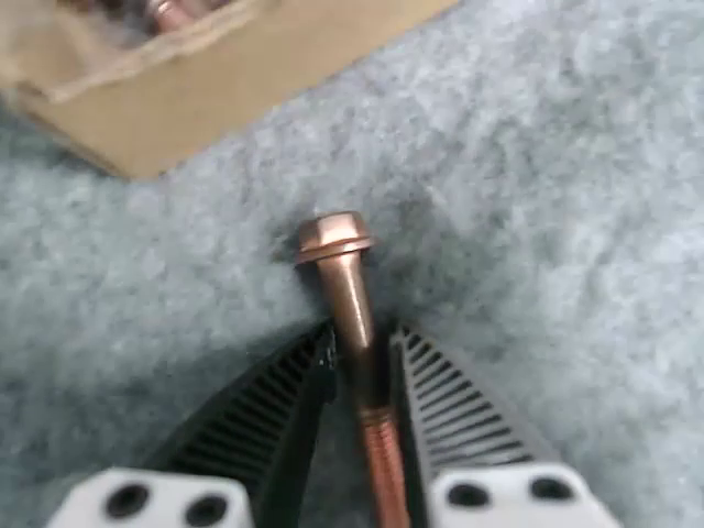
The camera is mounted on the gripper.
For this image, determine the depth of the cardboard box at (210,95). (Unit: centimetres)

~12.3 cm

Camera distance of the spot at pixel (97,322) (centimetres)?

~13.3 cm

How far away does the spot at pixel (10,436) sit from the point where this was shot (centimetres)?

~13.0 cm

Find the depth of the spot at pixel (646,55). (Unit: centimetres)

~14.5 cm

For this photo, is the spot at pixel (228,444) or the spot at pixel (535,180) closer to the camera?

The spot at pixel (228,444)

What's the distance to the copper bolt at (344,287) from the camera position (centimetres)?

~12.2 cm

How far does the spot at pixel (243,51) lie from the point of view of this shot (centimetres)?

~11.5 cm

